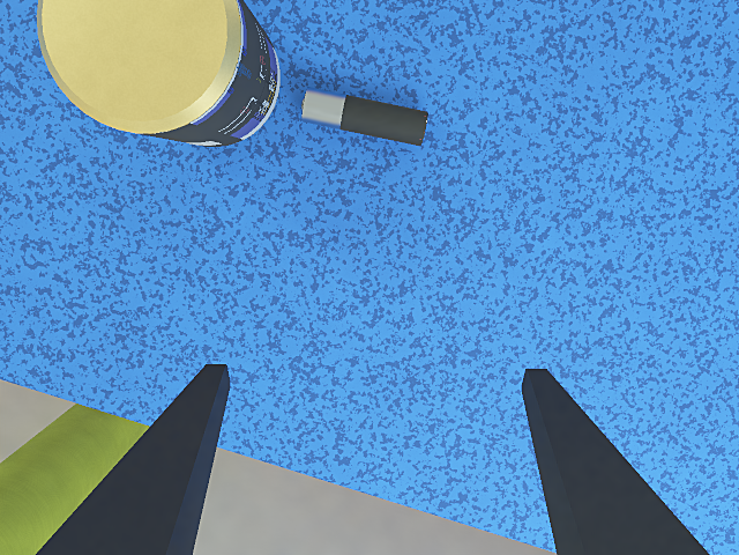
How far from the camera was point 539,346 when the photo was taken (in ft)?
1.136

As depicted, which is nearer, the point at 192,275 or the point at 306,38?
the point at 306,38

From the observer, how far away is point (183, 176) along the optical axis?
1.077 feet

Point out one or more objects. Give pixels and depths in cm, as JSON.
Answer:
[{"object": "battery", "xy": [364, 116], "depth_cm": 30.6}, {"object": "can", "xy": [163, 66], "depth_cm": 21.3}]

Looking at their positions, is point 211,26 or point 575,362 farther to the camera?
point 575,362

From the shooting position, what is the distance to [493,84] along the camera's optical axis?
321mm

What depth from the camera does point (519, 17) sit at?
316mm

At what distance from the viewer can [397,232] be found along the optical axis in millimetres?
334

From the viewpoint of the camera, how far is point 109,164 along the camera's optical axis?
0.327 m

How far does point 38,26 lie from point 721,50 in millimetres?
329

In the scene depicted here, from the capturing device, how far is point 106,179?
328mm

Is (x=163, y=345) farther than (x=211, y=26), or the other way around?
(x=163, y=345)

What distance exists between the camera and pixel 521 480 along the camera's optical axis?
36.0 cm

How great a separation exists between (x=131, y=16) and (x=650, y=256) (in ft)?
0.946

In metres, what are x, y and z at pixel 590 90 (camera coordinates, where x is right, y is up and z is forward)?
(0.121, 0.102, 0.322)

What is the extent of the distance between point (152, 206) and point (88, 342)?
89mm

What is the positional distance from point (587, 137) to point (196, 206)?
220mm

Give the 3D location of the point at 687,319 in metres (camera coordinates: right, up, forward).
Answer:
(0.185, -0.025, 0.344)
